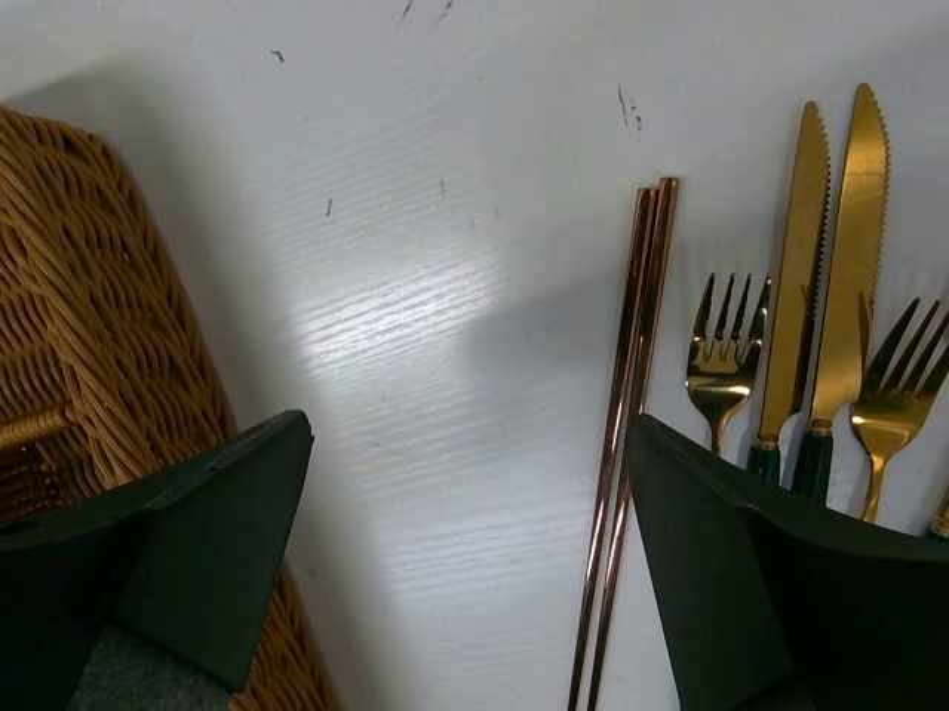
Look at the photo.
- In 3D, how far are the fingertips from the chopsticks at pixel column 629, row 402 (inches)? Round it.
- About 4 inches
- Can you tell me the distance from the gripper's fingers to the tray at pixel column 88, row 296 (inches)? Round it.
- About 6 inches
